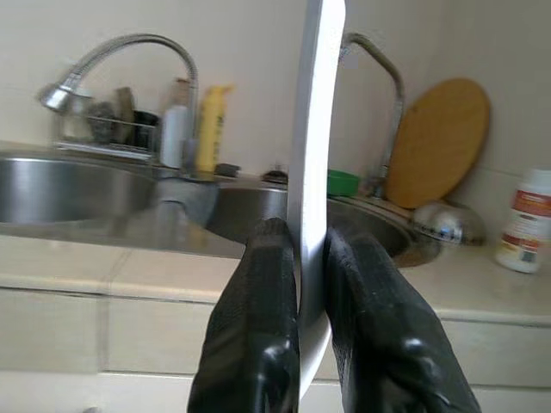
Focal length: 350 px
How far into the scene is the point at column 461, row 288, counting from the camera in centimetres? ~39.2 centimetres
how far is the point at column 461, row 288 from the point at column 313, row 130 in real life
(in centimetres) ~38.5 centimetres
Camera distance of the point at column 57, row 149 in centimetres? ~73.5 centimetres
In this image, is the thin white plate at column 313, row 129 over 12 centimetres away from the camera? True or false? false
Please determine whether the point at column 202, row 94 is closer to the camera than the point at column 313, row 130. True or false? false
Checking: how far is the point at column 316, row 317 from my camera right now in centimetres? ~8.6 centimetres
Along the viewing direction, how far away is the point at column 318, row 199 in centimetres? ~8.3 centimetres
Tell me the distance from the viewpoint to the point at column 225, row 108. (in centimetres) ~82.8 centimetres
